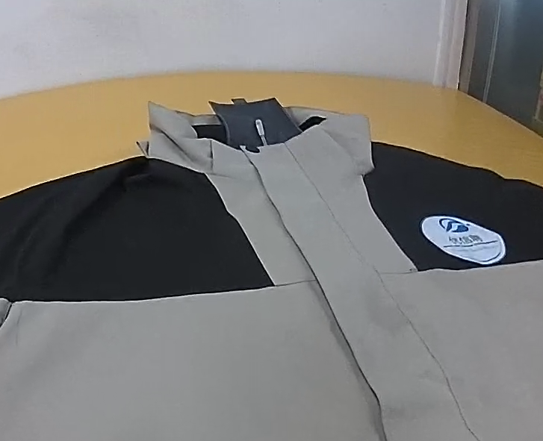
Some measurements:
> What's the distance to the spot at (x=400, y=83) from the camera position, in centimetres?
100.1
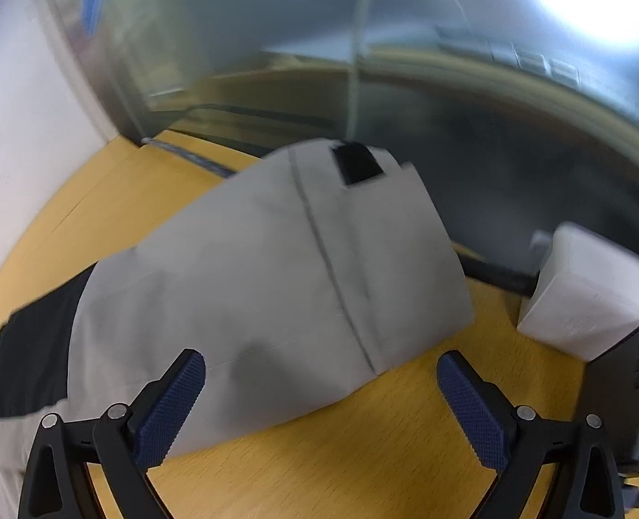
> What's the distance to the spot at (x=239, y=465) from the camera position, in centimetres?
11.2
